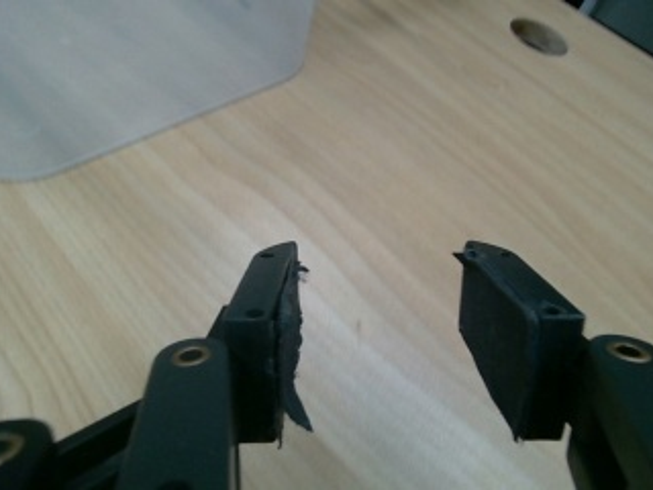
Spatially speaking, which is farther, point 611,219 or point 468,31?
point 468,31

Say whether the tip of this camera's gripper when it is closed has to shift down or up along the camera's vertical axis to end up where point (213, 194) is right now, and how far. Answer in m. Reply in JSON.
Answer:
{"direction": "up", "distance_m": 0.030}

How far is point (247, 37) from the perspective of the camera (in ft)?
0.664

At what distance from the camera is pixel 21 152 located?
0.559ft

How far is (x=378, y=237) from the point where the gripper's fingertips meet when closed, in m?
0.088

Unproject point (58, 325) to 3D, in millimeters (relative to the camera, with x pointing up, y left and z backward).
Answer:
(-27, 90, -152)

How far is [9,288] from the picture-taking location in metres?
0.155

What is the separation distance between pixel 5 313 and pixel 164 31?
0.116m

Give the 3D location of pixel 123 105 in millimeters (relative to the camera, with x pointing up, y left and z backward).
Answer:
(57, 82, -182)

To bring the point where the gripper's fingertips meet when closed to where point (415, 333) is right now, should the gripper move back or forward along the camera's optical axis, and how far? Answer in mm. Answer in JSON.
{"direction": "forward", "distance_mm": 64}

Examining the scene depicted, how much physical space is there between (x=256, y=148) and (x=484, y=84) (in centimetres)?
16.5

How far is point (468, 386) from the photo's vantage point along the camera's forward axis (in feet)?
0.552

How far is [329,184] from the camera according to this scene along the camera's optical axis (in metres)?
0.210

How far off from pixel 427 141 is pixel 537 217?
7.1 centimetres

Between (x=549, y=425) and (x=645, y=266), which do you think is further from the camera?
(x=645, y=266)

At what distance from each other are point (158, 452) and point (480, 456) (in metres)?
0.137

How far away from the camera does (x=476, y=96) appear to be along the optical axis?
0.903 feet

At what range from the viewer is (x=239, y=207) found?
19.3cm

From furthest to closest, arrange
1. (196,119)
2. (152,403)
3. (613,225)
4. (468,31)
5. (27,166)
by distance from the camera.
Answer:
(468,31)
(613,225)
(196,119)
(27,166)
(152,403)

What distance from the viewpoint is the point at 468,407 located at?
0.164 metres

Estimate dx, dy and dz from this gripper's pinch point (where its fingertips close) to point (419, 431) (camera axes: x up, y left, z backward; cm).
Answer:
(-5.8, -2.0, -4.4)

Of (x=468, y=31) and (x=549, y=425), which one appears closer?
(x=549, y=425)

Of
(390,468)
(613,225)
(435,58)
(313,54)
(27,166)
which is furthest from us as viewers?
(435,58)

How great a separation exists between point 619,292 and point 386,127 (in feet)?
0.473

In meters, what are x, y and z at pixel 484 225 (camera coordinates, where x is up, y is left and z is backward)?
(0.010, -0.078, -0.216)

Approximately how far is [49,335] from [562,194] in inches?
9.76

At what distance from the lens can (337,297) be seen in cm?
17.8
